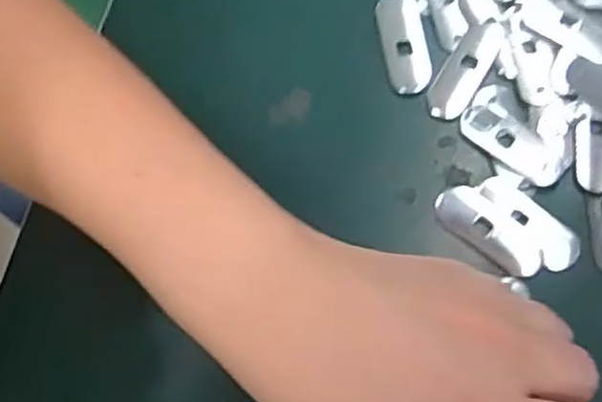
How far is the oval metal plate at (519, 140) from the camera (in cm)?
32.1
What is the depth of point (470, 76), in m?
0.331
